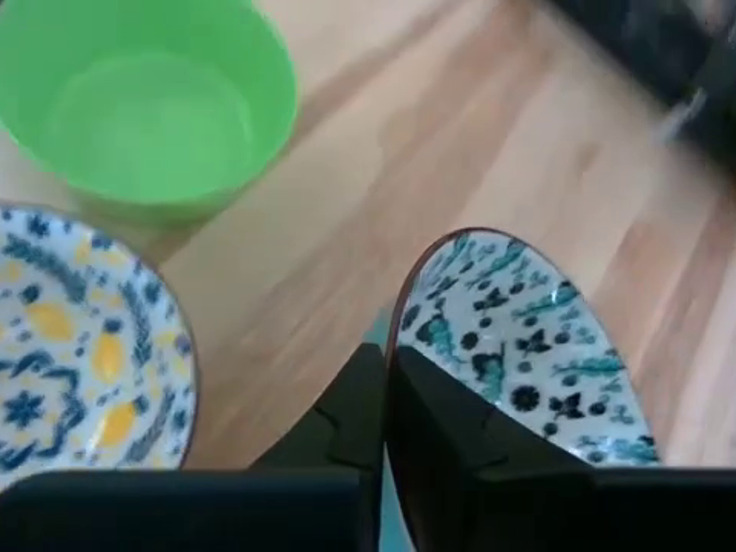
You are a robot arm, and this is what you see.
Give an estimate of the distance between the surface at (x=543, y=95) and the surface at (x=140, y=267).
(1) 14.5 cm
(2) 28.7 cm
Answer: 2
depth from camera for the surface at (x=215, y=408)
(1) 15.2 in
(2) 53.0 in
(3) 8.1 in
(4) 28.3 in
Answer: 3
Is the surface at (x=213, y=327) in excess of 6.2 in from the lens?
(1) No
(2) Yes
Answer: 2
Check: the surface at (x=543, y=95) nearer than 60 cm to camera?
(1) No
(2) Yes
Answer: 2
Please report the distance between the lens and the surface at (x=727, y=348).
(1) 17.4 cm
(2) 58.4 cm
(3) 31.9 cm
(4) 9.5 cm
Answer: 3
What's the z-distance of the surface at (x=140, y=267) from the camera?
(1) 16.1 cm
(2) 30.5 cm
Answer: 1
